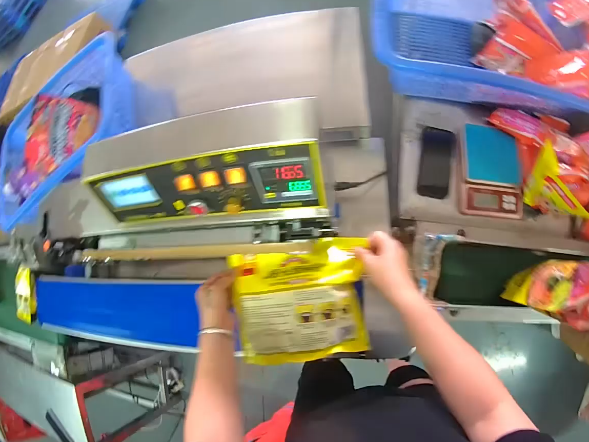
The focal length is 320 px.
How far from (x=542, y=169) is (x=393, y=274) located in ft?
1.26

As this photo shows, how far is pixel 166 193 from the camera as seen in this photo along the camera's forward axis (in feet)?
1.47

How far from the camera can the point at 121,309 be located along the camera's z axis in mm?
932

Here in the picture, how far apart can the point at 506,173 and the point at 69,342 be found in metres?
1.42

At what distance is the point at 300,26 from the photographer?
1.11m

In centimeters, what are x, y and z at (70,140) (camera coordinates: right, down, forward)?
(-59.1, -22.0, 65.6)

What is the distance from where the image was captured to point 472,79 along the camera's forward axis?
1.812 feet

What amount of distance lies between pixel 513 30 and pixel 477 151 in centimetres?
35.3

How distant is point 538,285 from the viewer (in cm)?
44.8

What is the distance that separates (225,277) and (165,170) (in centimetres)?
23.0

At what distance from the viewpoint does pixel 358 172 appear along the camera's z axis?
0.73 meters

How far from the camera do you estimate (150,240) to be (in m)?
0.56

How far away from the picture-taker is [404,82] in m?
0.61

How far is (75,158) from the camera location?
604 mm

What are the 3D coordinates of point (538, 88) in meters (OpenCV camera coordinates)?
(0.537, -0.321, 0.510)

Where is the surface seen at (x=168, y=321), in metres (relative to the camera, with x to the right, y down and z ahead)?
(-0.421, 0.317, 0.941)

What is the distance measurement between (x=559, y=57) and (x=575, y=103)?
121mm
